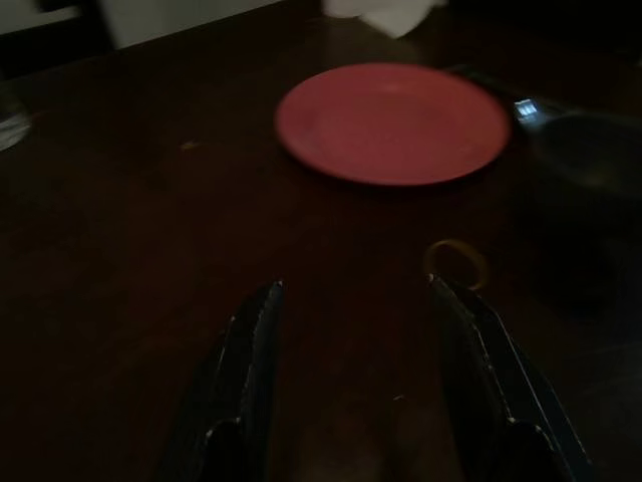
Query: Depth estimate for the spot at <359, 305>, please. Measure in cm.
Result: Close to 25.0 centimetres.
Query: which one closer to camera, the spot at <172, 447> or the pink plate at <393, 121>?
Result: The spot at <172, 447> is closer.
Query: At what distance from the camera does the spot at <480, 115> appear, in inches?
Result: I'd say 15.4 inches.
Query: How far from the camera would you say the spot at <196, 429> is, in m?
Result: Estimated at 0.063 metres.
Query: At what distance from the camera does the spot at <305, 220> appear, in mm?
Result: It's about 299 millimetres away.
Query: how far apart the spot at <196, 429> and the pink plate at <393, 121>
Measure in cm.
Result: Straight line: 36.8 centimetres.
